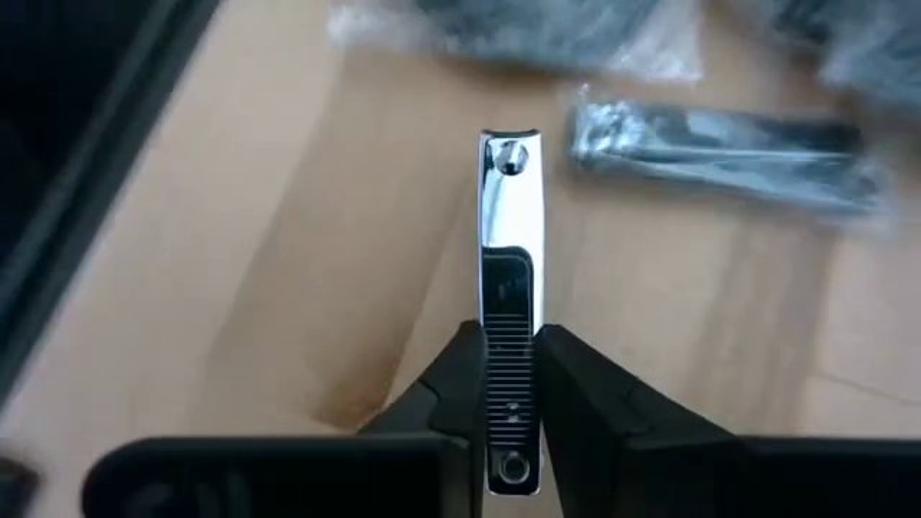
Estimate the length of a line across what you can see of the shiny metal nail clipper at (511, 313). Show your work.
Actual size ≈ 1.3 cm
Edge pixels: (479, 313), (543, 313)
Size in pixels = 543 − 479 = 64 px
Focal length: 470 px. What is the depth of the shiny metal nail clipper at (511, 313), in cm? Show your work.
Depth = focal length × actual size / size in pixels = 470 × 1.3 / 64 = 9.5 cm
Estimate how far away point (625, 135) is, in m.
0.125
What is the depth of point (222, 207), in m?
0.129
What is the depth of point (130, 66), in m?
0.141
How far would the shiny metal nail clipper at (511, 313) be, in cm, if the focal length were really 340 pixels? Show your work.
Depth = focal length × actual size / size in pixels = 340 × 1.3 / 64 = 6.9 cm
